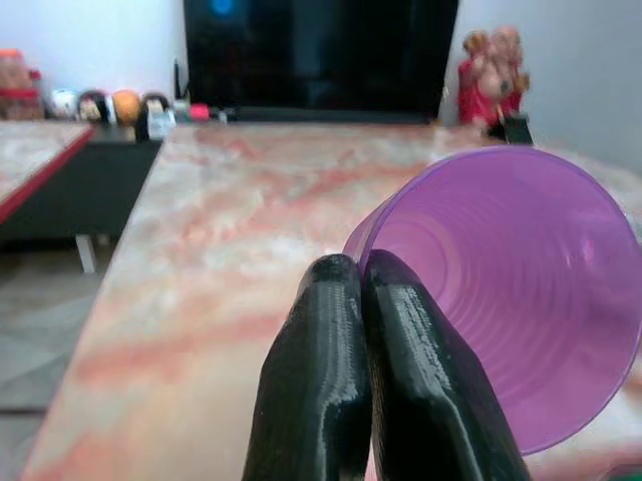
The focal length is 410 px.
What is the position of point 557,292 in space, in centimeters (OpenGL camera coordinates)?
(7.8, -1.7, -13.3)

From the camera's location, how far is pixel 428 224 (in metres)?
0.163

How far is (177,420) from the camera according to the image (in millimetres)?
230

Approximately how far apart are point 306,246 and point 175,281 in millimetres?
136

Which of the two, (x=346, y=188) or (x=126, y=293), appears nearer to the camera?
(x=126, y=293)

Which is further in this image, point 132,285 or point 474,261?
point 132,285

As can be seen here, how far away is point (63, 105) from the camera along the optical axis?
1.472m

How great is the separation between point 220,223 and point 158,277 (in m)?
0.118

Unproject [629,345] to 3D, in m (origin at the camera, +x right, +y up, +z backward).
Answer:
(0.083, -0.029, -0.108)

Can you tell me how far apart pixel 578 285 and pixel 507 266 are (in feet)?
0.085

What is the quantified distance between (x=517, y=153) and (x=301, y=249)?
319 millimetres

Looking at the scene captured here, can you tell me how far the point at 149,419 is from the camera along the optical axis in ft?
0.752

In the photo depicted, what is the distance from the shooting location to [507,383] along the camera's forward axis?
132mm

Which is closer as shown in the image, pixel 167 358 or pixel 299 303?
pixel 299 303

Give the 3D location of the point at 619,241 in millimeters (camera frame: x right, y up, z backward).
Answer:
(82, 0, -111)

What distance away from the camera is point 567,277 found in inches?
5.09

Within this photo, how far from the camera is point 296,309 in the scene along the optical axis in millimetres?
73

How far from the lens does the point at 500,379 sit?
0.134m

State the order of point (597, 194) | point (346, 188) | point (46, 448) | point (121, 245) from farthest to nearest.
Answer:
point (346, 188) > point (121, 245) > point (46, 448) > point (597, 194)

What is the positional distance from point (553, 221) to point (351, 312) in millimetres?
91

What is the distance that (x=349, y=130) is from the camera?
0.942 m

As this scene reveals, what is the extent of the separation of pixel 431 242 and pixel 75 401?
22.6 centimetres

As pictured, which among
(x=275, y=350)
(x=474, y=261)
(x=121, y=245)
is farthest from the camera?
(x=121, y=245)
